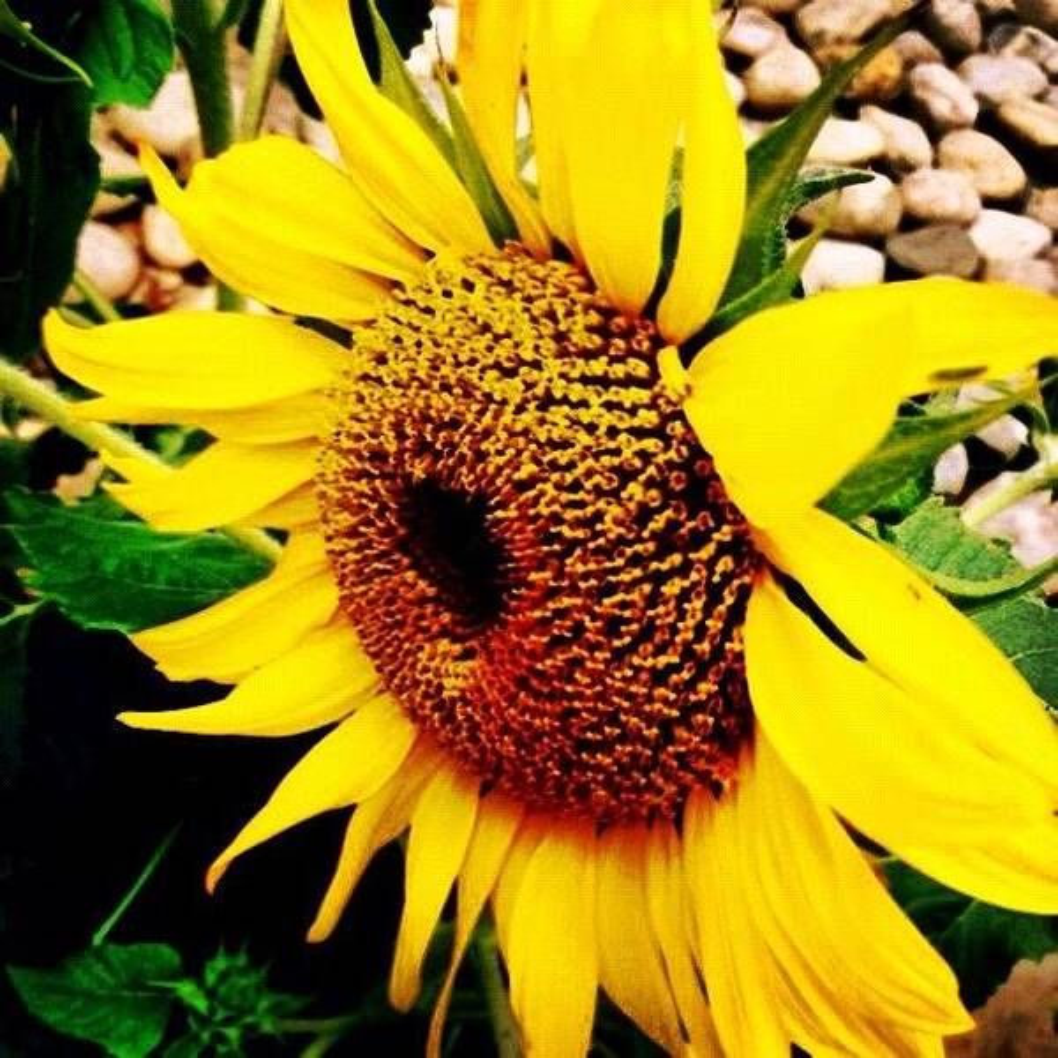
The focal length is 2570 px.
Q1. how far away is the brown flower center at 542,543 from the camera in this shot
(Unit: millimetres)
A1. around 557 millimetres

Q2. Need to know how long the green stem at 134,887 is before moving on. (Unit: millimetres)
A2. around 43 millimetres

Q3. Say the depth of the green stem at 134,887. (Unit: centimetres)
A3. around 75.5 centimetres

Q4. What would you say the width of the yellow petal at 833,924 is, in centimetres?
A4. around 2.7 centimetres

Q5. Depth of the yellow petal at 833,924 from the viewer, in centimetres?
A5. around 52.6 centimetres

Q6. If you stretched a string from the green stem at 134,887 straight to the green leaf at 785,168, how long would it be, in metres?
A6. around 0.346 metres

